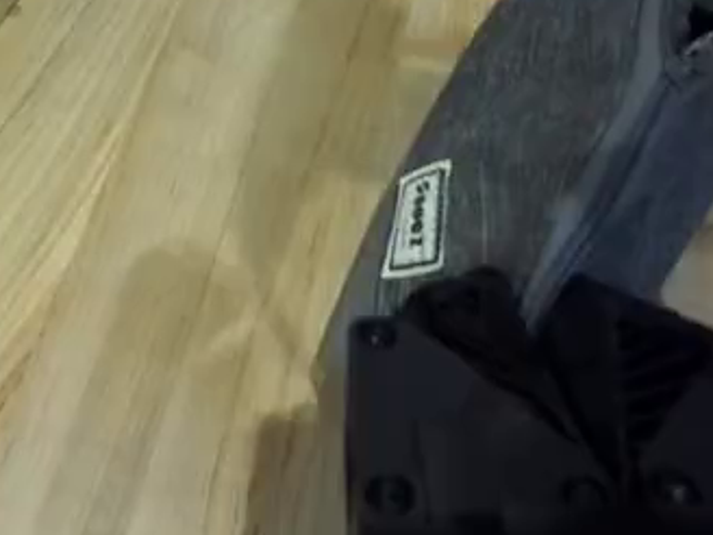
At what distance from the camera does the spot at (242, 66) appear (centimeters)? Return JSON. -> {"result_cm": 30.7}
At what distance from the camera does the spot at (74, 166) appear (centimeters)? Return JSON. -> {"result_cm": 27.5}
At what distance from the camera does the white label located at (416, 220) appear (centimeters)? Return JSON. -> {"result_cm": 23.3}
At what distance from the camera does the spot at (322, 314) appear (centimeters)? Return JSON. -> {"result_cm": 26.8}
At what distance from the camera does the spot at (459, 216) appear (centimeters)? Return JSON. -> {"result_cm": 22.1}
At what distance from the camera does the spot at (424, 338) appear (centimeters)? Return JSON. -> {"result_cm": 13.9}
